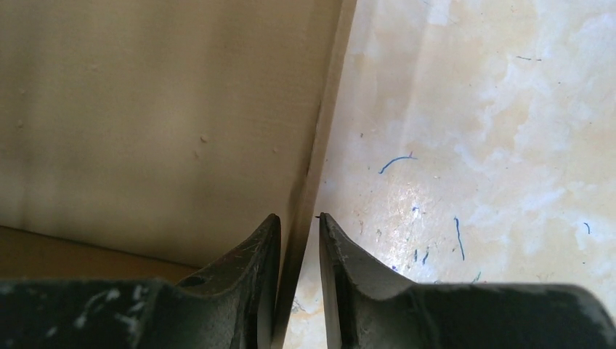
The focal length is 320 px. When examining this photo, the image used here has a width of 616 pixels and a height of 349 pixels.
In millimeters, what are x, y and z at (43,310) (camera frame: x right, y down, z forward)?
(-27, 13, 31)

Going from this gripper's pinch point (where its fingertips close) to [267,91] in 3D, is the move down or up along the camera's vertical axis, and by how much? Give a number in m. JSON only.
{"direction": "up", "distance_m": 0.066}

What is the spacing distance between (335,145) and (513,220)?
105mm

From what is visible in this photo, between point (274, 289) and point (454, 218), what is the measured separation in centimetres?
10.7

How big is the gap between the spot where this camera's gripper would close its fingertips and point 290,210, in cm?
2.6

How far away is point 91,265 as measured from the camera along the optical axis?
16.8 cm

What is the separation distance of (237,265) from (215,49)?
127 mm

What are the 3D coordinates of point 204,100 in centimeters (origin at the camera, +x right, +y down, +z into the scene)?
(-5.6, -4.1, 16.9)

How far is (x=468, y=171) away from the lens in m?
0.17

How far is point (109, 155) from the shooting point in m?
0.17

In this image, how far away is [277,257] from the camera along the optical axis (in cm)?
12.8

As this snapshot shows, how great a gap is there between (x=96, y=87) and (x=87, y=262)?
9.5 centimetres

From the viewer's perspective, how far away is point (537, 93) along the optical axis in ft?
0.53

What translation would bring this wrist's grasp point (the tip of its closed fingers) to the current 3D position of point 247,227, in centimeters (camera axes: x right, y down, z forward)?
(-3.0, 0.8, 2.6)

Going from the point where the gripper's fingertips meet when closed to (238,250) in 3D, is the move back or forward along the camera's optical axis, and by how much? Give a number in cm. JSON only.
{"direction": "back", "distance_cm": 5.2}

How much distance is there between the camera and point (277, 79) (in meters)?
0.17

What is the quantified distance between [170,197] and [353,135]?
10.7 cm

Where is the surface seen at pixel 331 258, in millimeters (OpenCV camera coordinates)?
(7, 26, 100)

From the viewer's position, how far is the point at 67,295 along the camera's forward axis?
0.03 meters

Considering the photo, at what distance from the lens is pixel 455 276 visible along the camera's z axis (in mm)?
173

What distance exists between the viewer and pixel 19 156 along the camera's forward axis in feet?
0.57

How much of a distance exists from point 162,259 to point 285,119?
0.11 m
